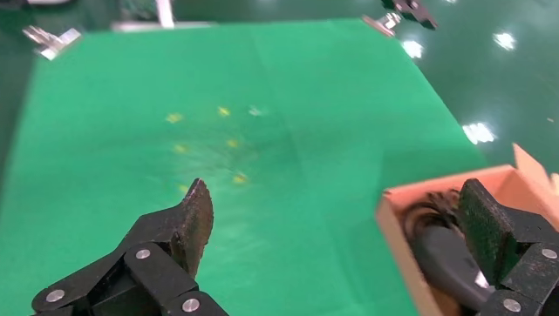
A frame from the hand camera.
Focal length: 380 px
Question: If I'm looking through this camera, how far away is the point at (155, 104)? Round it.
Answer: 21 inches

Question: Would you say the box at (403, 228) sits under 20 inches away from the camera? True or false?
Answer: true

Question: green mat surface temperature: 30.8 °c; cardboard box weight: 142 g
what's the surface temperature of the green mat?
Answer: 30.8 °c

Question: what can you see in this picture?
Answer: a green mat, metal clips, an open cardboard box with a dark item and cable in it, and black gripper fingers

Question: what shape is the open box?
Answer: rectangular

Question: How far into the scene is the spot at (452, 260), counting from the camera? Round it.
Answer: 14 inches

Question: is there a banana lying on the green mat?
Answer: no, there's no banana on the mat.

